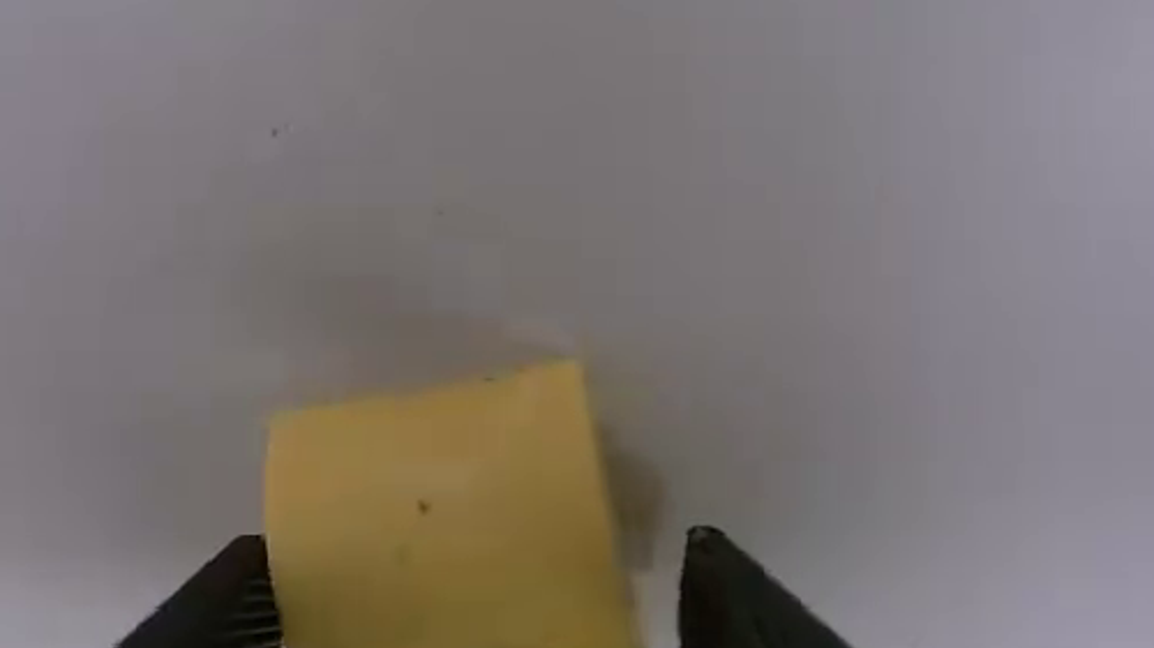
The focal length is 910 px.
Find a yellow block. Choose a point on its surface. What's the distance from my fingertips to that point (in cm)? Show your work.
Where the fingertips would meet: pixel (477, 582), depth ~ 9.5 cm
Yellow block: pixel (451, 584), depth ~ 8.0 cm
Forward = object depth - fingertip depth = 8.0 - 9.5 = -1.5 cm
Right of the fingertips ~ -0.2 cm
Down from the fingertips ~ -0.5 cm
Total distance = sqrt(forward**2 + right**2 + down**2) = sqrt((-1.5)**2 + (-0.2)**2 + (-0.5)**2) = 1.6 cm
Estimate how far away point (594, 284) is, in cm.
8.6
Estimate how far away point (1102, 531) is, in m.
0.098
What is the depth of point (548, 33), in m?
0.075
